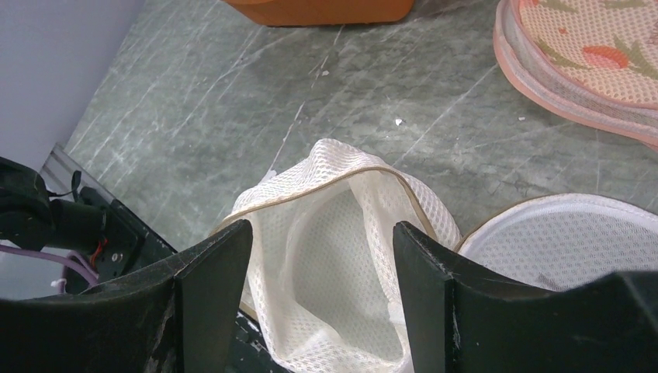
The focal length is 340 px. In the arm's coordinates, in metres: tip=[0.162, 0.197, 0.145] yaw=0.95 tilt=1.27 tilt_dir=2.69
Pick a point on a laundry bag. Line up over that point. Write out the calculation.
Laundry bag: at (323, 211)
Where the gripper would land: (415, 263)
Offset right in the picture ≈ -0.081 m
Offset up in the picture ≈ 0.051 m
Picture right, in the arm's axes = (cos(yaw), sin(yaw)) = (cos(0.95), sin(0.95)) = (0.582, 0.813)
Picture up, in the arm's axes = (-sin(yaw), cos(yaw)) = (-0.813, 0.582)
Move = offset right * picture right + offset up * picture up = -0.081 * (0.582, 0.813) + 0.051 * (-0.813, 0.582) = (-0.089, -0.036) m
Target = tip + move = (0.162, 0.197) + (-0.089, -0.036) = (0.073, 0.161) m
Length of the move = sqrt((-0.089)^2 + (-0.036)^2) = 0.096 m
Lined up before the move (within 0.02 m)? 0.096 >= 0.02, so no
